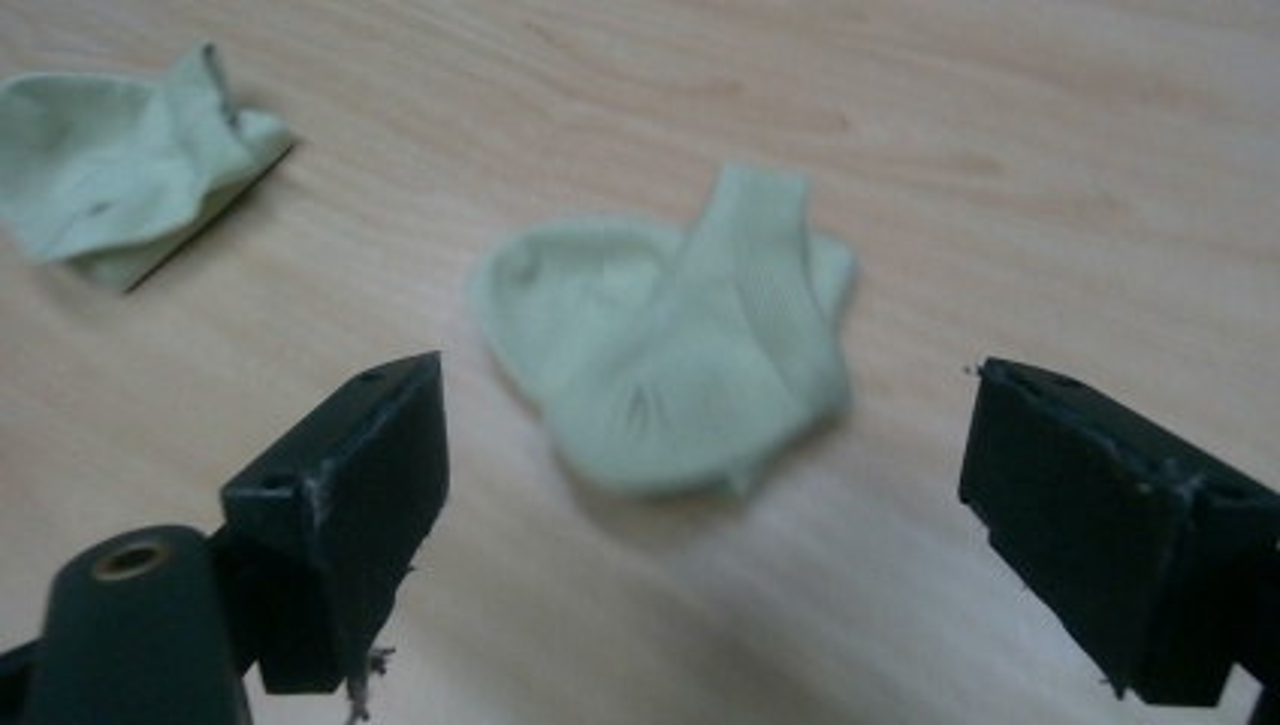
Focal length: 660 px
the pale green cloth located at (659, 324) width	93mm
the pale green cloth located at (659, 324) z distance from camera	185mm
